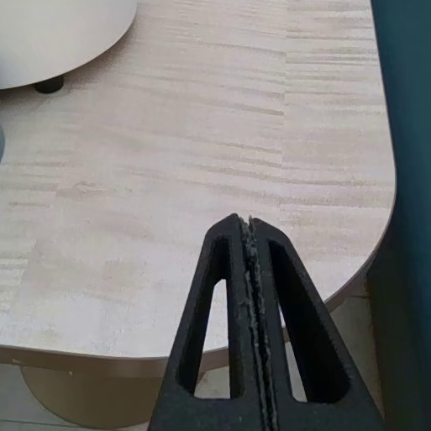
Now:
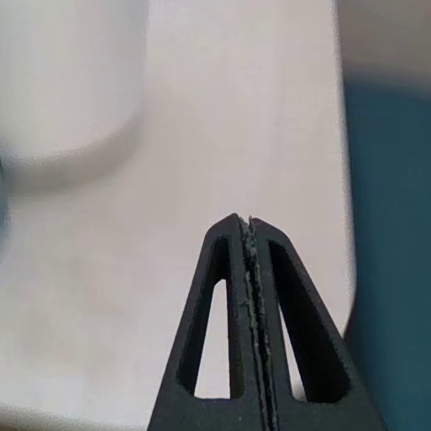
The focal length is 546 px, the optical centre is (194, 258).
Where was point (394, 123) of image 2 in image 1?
[427, 6]
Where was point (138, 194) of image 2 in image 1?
[143, 107]
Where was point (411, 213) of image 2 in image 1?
out of view
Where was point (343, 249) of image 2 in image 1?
[378, 141]
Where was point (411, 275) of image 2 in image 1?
out of view
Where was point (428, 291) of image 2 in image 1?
out of view
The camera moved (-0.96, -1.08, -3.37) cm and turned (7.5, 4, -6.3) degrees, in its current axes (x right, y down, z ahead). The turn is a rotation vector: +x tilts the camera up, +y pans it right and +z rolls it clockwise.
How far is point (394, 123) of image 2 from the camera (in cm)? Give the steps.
Match in image 1: (427, 6)
Lens distortion: small
With the camera's turn undone = (427, 6) rotated by (-7.5, -4, 6.3) degrees = (394, 116)
Shift in y = 116 - 123 = -7 px, too small to triangulate
Depth ≈ 117.9 cm
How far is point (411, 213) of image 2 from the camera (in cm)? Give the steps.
Match in image 1: out of view, so can't triangulate
Depth ≈ 96.0 cm
